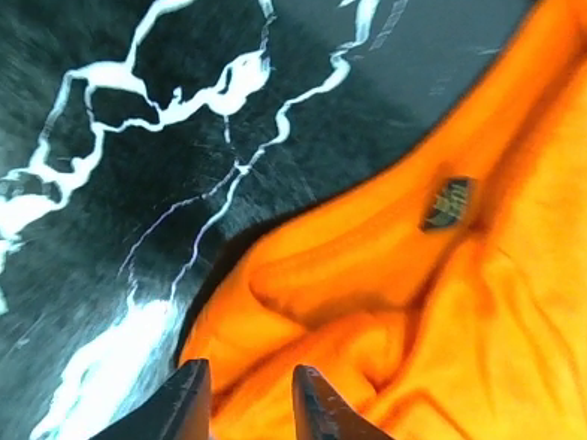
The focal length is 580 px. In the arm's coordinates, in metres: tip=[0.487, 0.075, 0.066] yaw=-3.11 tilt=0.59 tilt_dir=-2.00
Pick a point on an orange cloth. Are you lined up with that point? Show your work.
Orange cloth: at (544, 337)
Going straight down, the gripper lands at: (219, 328)
Offset right in the picture: about 0.116 m
Offset up in the picture: about -0.011 m
Picture right, in the arm's axes = (cos(yaw), sin(yaw)) = (cos(-3.11), sin(-3.11)) = (-1.000, -0.032)
Picture up, in the arm's axes = (-sin(yaw), cos(yaw)) = (0.032, -1.000)
Move = offset right * picture right + offset up * picture up = 0.116 * (-1.000, -0.032) + (-0.011) * (0.032, -1.000) = (-0.116, 0.007) m
New position = tip + move = (0.487, 0.075) + (-0.116, 0.007) = (0.371, 0.082) m
Length of the move = sqrt((-0.116)^2 + 0.007^2) = 0.116 m
Lined up (within 0.02 m)? 0.116 >= 0.02, so no
